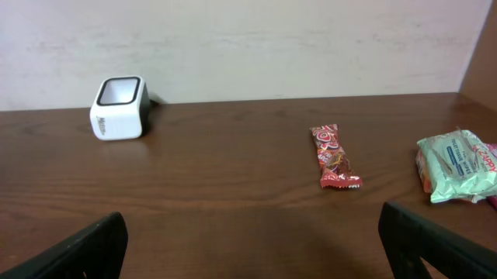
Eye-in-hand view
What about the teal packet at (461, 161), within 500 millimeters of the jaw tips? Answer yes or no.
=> Yes
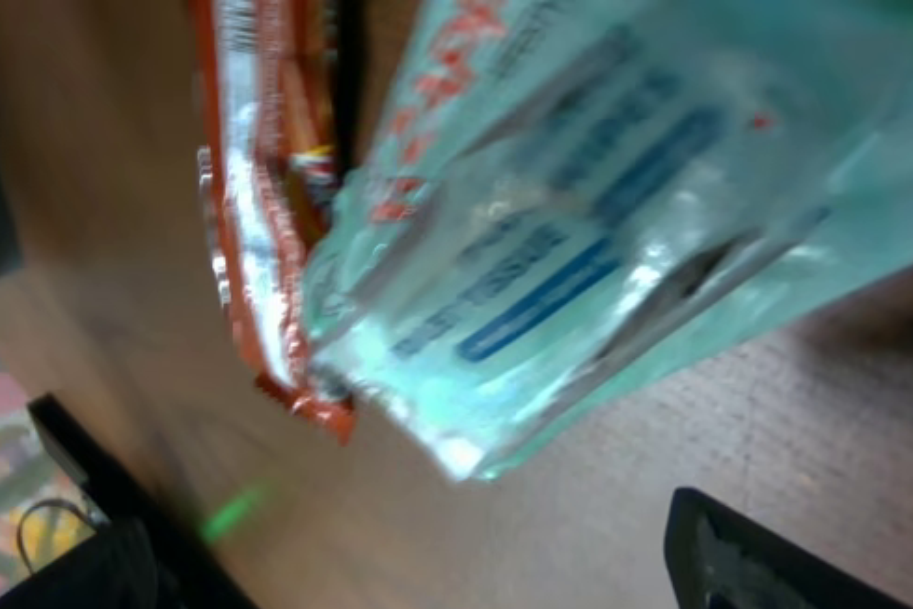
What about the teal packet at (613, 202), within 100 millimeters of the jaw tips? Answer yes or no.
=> Yes
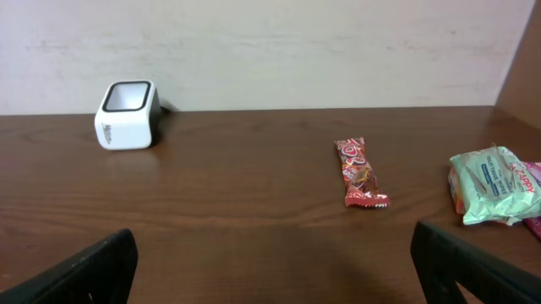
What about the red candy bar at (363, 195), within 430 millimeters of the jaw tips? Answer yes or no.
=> Yes
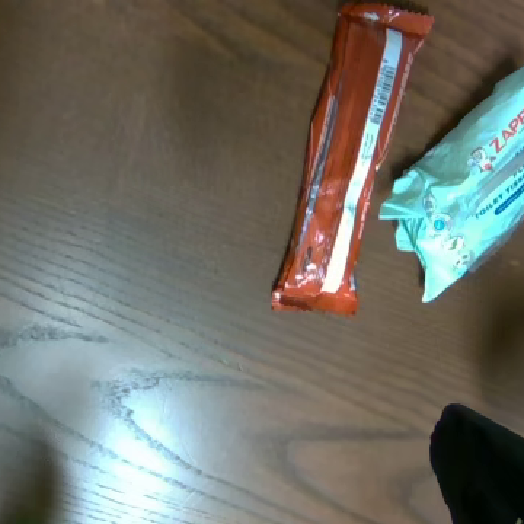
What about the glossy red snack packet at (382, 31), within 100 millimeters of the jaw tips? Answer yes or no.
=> No
